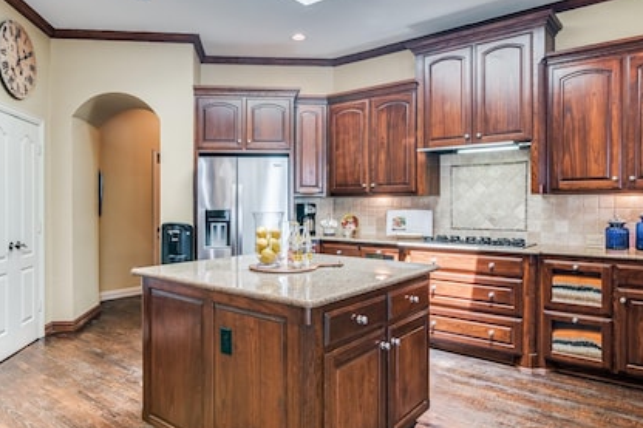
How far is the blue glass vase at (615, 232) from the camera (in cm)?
349.8
